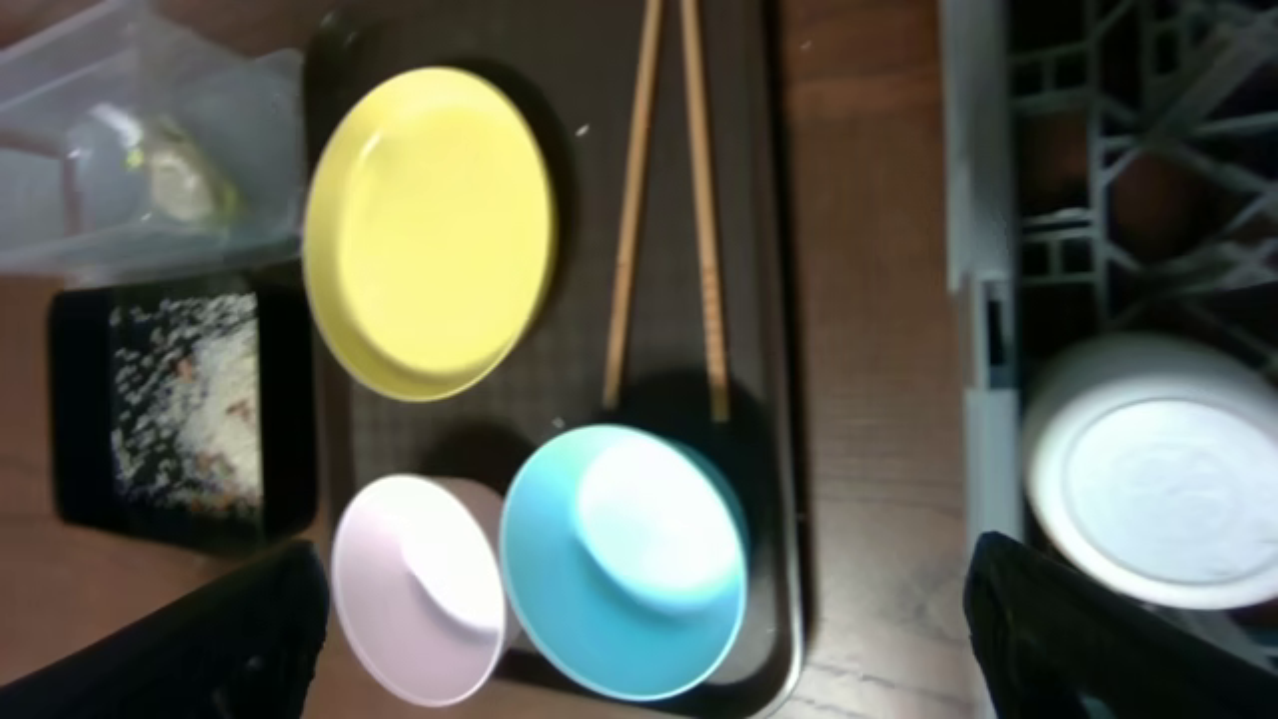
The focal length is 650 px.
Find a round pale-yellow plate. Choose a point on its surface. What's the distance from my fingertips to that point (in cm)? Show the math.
Where the fingertips would meet: at (631, 594), depth: about 9.5 cm
Round pale-yellow plate: at (428, 248), depth: about 38.1 cm
Ahead = object depth - fingertip depth = 38.1 - 9.5 = 28.6 cm
Right of the fingertips: about -12.0 cm
Down from the fingertips: about -9.8 cm
Total distance = sqrt(ahead^2 + right^2 + down^2) = sqrt(28.6^2 + (-12.0)^2 + (-9.8)^2) = 32.5 cm
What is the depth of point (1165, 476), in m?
0.15
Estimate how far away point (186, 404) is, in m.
0.50
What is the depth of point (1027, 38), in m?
0.24
